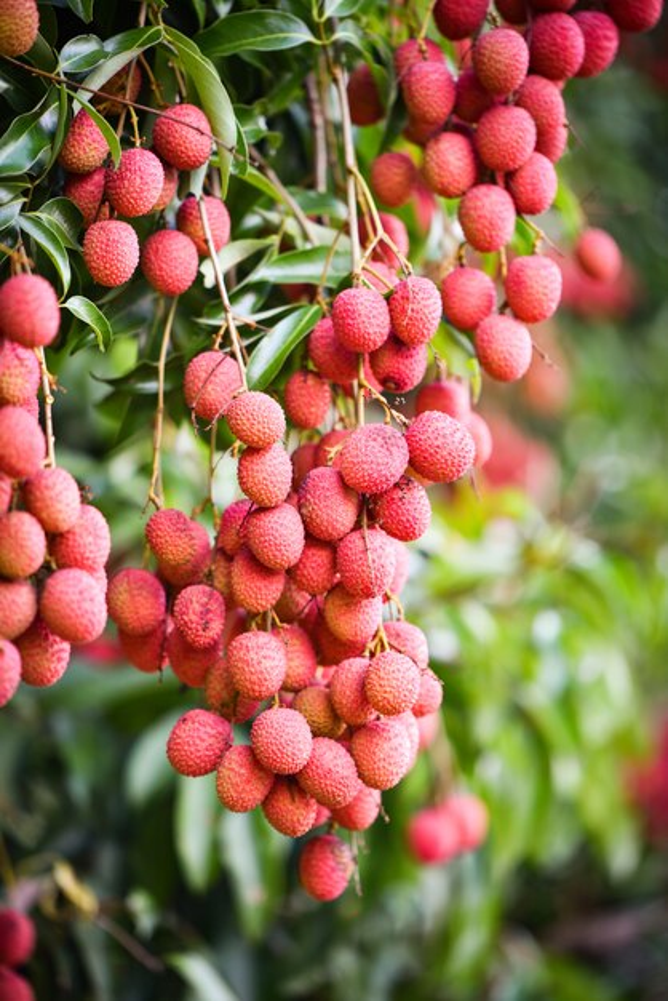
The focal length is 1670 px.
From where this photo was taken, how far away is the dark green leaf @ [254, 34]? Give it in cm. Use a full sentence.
The dark green leaf @ [254, 34] is at a depth of 95.0 cm.
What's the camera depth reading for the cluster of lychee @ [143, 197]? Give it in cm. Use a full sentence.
The range from the camera to the cluster of lychee @ [143, 197] is 84.8 cm.
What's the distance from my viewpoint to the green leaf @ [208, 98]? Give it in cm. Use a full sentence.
The distance from the camera to the green leaf @ [208, 98] is 89.3 cm.
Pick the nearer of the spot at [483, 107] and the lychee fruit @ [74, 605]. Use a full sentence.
Depth-wise, of the spot at [483, 107] and the lychee fruit @ [74, 605], the nearer is the lychee fruit @ [74, 605].
